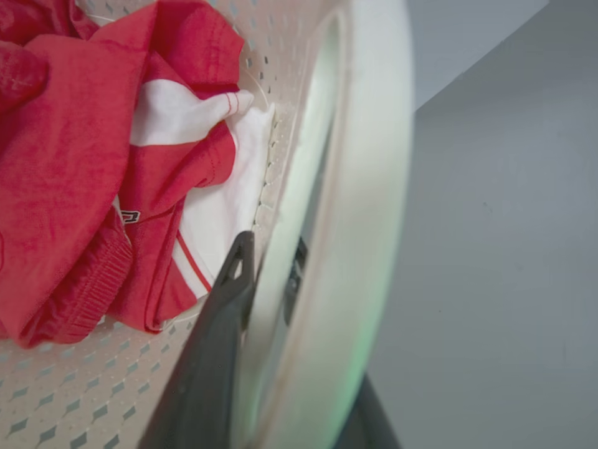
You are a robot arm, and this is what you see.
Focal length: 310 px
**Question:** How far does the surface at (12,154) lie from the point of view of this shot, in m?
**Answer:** about 0.178 meters

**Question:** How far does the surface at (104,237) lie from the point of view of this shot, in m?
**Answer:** about 0.193 meters

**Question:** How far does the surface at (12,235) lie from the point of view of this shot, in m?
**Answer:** about 0.180 meters

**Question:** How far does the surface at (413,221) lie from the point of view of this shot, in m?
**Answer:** about 0.457 meters

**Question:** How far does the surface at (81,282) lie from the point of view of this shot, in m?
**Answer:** about 0.187 meters

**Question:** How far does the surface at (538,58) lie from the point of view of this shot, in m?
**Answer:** about 0.537 meters

